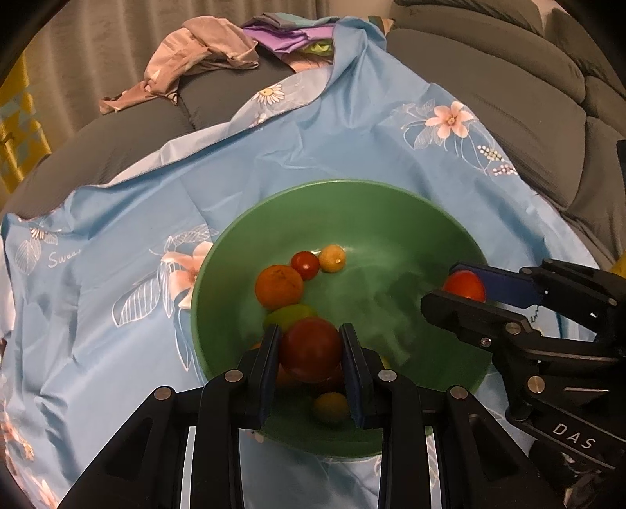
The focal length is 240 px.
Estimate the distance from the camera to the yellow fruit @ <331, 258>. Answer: 22.2cm
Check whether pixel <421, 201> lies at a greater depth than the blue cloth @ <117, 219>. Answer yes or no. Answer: no
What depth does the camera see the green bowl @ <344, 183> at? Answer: 20.2cm
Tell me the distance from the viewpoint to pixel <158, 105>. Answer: 33.3cm
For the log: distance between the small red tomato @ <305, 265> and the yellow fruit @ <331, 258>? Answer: 2.5cm
